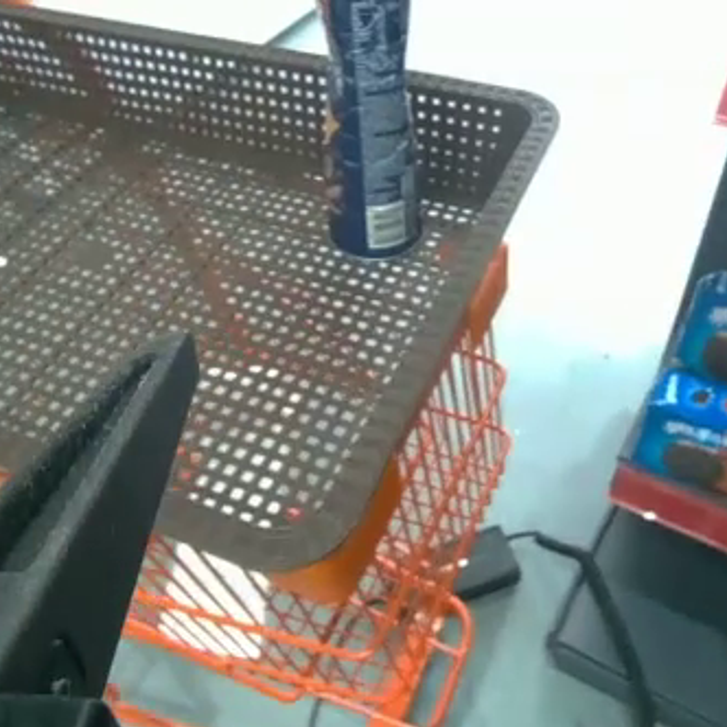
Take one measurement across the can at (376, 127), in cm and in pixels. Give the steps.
Physical size ≈ 5.2 cm
Edge pixels: (324, 130), (411, 126)
Apparent size = √((411 - 324)² + (130 - 126)²) = 87 px
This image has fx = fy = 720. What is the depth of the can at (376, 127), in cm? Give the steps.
Depth = focal length · physical size / apparent size = 720 · 5.2 / 87 = 43.0 cm
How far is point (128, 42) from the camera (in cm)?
54.4
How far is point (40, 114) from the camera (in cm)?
61.8
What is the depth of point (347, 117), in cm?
41.1
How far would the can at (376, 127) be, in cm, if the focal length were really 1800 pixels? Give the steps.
Depth = focal length · physical size / apparent size = 1800 · 5.2 / 87 = 107.6 cm
